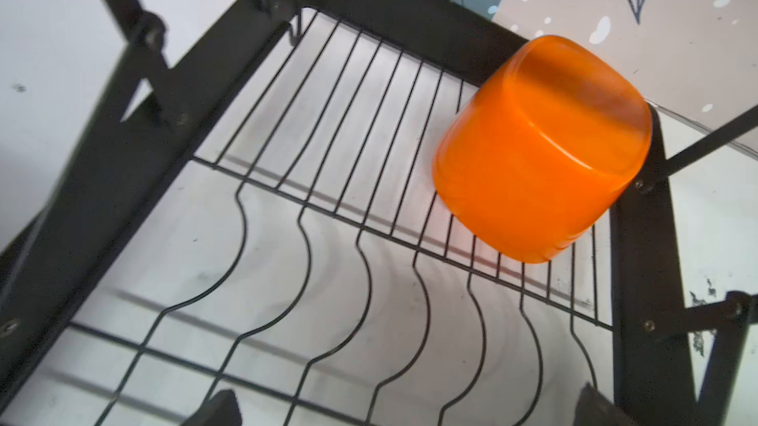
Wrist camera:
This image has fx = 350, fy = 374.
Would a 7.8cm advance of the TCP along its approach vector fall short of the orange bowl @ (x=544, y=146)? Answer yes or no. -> yes
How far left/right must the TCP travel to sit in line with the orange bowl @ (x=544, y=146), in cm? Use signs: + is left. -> -7.1
